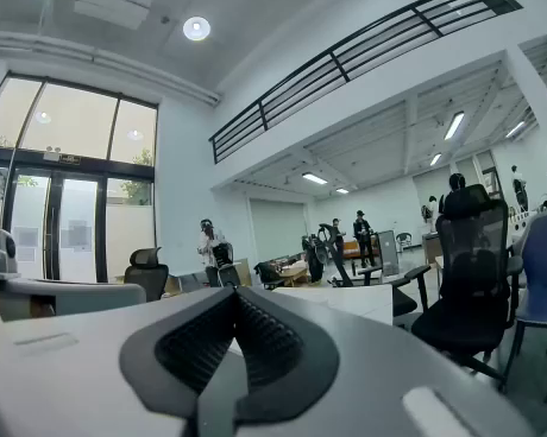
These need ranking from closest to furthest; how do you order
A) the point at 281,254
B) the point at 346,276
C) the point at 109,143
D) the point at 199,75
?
the point at 346,276
the point at 109,143
the point at 199,75
the point at 281,254

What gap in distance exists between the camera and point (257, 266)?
13.047 feet

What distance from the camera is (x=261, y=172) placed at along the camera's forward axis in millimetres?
3876

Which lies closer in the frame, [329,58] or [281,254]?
[329,58]

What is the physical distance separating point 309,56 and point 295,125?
138.9 centimetres

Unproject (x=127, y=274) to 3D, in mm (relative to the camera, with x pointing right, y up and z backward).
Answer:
(-1142, -496, -1131)

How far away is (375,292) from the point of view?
0.838 metres

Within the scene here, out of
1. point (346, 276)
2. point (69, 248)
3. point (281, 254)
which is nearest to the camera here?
point (346, 276)

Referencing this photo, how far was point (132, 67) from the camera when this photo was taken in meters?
2.049

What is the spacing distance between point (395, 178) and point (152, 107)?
6.697 metres

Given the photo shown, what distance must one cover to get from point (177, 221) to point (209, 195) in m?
0.935

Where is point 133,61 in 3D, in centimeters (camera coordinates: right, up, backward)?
(-248.9, 297.6, -194.7)

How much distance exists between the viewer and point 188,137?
10.976ft

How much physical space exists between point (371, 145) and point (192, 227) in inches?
148.95

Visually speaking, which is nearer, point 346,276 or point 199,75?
point 346,276

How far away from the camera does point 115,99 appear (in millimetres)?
2293

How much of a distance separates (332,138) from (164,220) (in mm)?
3186

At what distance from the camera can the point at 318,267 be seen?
14.578 feet

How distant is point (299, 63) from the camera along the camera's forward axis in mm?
2446

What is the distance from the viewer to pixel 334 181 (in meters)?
4.923

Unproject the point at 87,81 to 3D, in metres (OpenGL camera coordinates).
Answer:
(-3.478, 2.652, -1.679)

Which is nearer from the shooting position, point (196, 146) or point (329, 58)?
point (329, 58)

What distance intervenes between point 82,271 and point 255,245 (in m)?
3.511
